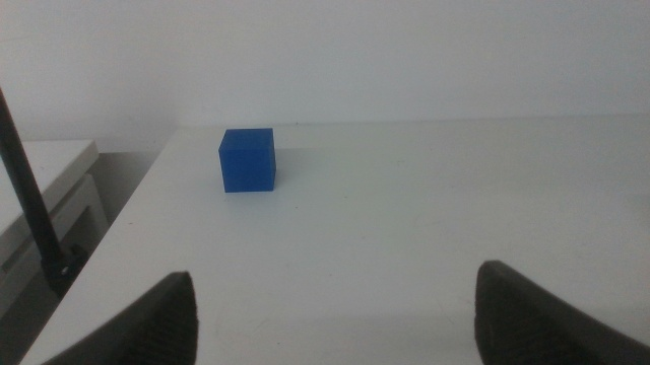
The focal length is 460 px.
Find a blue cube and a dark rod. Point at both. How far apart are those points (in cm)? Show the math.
Blue cube: pixel (248, 159), depth ≈ 47.2 cm
Dark rod: pixel (29, 203), depth ≈ 44.4 cm
Offset across the image ≈ 20.9 cm
Depth offset = 47.2 − 44.4 = 2.8 cm
Distance = √(offset across the image² + depth offset²) = √(20.9² + 2.8²) = 21.1 cm
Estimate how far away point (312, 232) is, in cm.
42.8
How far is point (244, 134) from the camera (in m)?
0.51
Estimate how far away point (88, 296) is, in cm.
36.5
